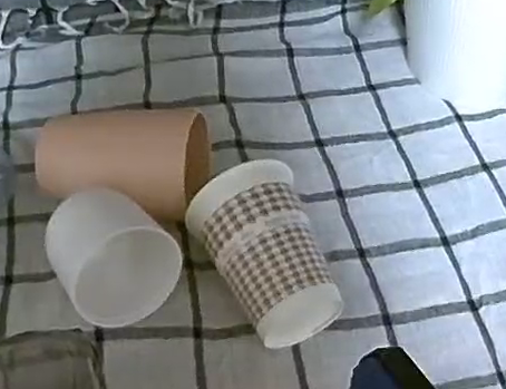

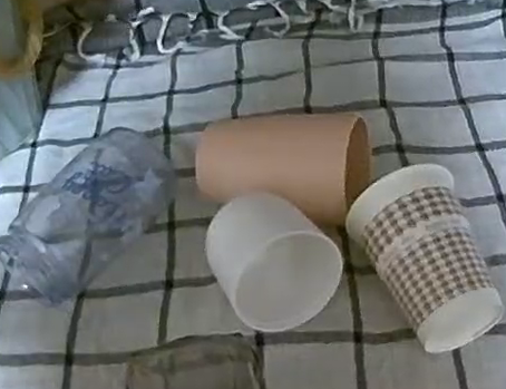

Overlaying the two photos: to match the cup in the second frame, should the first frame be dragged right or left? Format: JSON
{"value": "right"}

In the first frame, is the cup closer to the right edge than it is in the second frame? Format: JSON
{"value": "no"}

